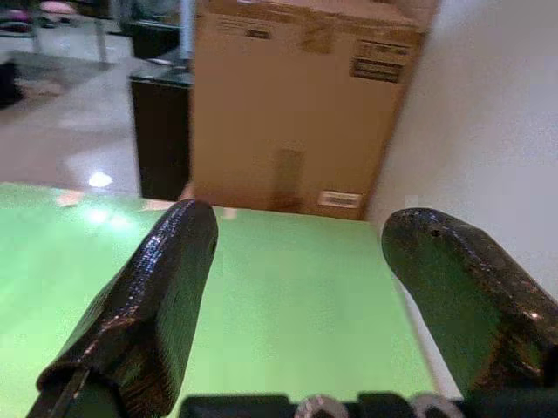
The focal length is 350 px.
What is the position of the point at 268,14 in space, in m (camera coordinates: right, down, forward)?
(-0.014, -0.261, 0.478)

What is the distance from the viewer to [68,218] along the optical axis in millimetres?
530

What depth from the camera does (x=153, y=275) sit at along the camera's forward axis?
63 mm

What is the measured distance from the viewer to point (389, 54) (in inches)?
19.84

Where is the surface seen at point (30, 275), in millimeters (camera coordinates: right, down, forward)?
(-304, 86, 428)

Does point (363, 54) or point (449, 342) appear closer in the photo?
point (449, 342)

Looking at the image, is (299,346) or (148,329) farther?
(299,346)

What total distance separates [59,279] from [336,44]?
478 millimetres

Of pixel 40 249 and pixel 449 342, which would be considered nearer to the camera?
pixel 449 342

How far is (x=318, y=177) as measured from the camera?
61.2 centimetres

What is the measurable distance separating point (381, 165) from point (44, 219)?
53.8 centimetres

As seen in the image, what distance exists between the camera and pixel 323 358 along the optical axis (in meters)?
0.385

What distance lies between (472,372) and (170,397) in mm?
61

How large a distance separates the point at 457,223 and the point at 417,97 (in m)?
0.477

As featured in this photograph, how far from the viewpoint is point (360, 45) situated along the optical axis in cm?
49.8

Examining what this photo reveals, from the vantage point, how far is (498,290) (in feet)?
0.208

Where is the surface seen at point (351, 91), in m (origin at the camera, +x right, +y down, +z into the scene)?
(0.110, -0.172, 0.530)

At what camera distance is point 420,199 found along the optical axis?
0.468 meters

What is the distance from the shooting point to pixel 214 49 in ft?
1.646

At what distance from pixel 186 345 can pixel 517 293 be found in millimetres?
66

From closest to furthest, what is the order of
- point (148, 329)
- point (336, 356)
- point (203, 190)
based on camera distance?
point (148, 329)
point (336, 356)
point (203, 190)

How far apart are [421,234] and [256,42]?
1.571ft

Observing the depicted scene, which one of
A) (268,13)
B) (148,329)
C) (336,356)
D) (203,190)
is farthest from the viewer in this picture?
(203,190)
